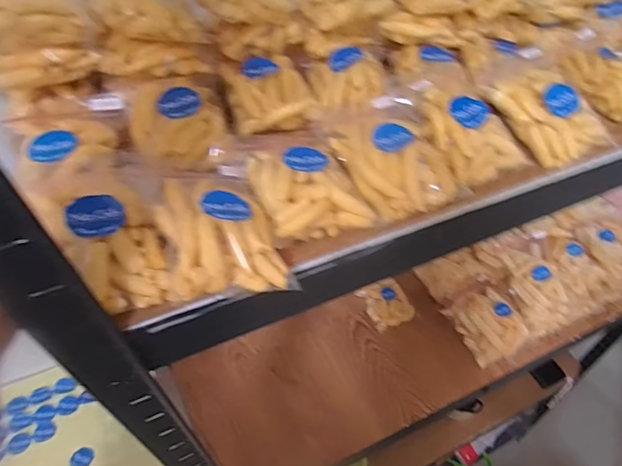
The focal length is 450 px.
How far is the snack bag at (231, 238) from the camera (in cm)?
25.7
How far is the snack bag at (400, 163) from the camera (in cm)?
30.6
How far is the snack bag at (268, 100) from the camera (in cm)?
34.1
